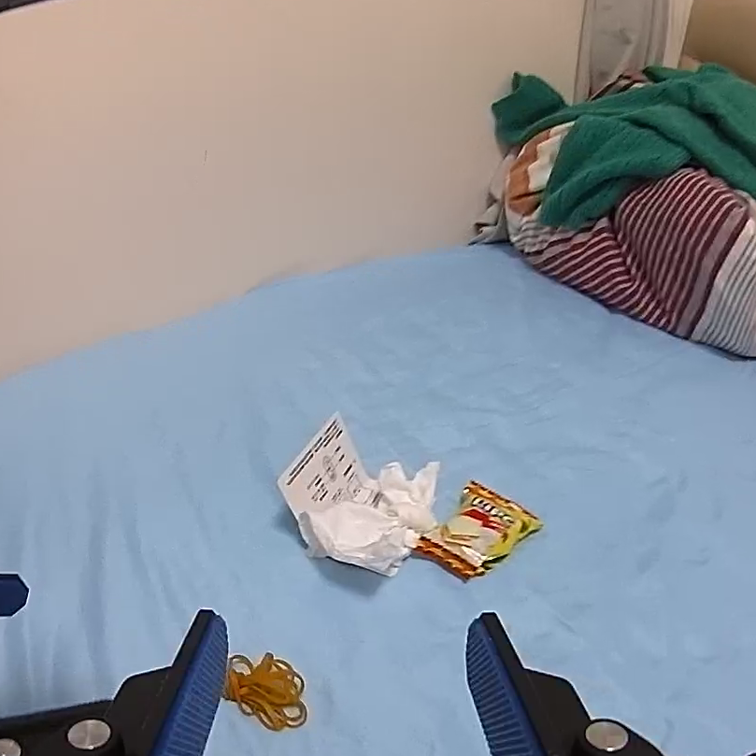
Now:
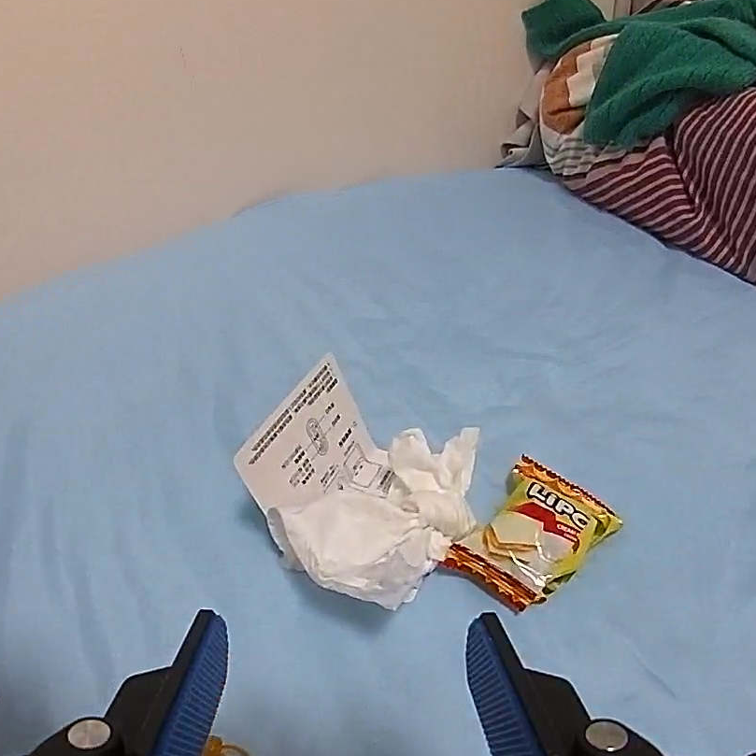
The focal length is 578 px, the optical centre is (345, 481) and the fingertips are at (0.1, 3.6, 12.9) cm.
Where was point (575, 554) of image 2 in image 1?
[504, 543]
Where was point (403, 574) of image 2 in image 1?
[389, 550]
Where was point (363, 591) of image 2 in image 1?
[365, 560]
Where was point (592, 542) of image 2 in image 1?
[519, 536]
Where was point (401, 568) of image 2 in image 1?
[388, 547]
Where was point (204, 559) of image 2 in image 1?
[248, 554]
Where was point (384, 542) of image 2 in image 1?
[376, 534]
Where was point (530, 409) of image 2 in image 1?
[481, 448]
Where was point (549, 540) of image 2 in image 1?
[486, 533]
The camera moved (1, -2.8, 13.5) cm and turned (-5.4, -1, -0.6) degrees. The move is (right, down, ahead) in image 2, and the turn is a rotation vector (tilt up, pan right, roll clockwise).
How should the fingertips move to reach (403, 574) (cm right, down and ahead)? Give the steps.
Same point in image 1: (389, 550)
Lens distortion: small
Corrected for the turn = (389, 550) rotated by (5.4, 1, 0.6) degrees = (398, 496)
Parallax in y = 496 - 574 = -78 px
Pixels from centre = 496 - 481 = 15 px
Depth = (focal length * move down - pixels from centre * move ahead) / parallax = (578 * (-2.8) - 15 * 13.5) / (-78) = (-1618.4 - 202.5) / (-78) = -1820.9 / (-78) = 23.3 cm
Right of the camera = (x - centre x) * depth / focal length = (403 - 345) * 23.3 / 578 = 2.3 cm
Down from the camera = (y - centre y) * depth / focal length = (574 - 481) * 23.3 / 578 = 3.7 cm
Offset = (right, down, depth) - fingertips = (2.3, 3.7, 23.3) - (0.1, 3.6, 12.9) = (2.2, 0.1, 10.4) cm
Between the fingers? no
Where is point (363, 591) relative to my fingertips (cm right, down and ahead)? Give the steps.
Same point in image 1: (365, 560)
Lens distortion: small
Corrected for the turn = (365, 560) rotated by (5.4, 1, 0.6) degrees = (374, 505)
Parallax in y = 505 - 591 = -86 px
Pixels from centre = 505 - 481 = 24 px
Depth = (focal length * move down - pixels from centre * move ahead) / parallax = (578 * (-2.8) - 24 * 13.5) / (-86) = (-1618.4 - 324) / (-86) = -1942.4 / (-86) = 22.6 cm
Right of the camera = (x - centre x) * depth / focal length = (363 - 345) * 22.6 / 578 = 0.7 cm
Down from the camera = (y - centre y) * depth / focal length = (591 - 481) * 22.6 / 578 = 4.3 cm
Offset = (right, down, depth) - fingertips = (0.7, 4.3, 22.6) - (0.1, 3.6, 12.9) = (0.6, 0.7, 9.7) cm
Between the fingers? no
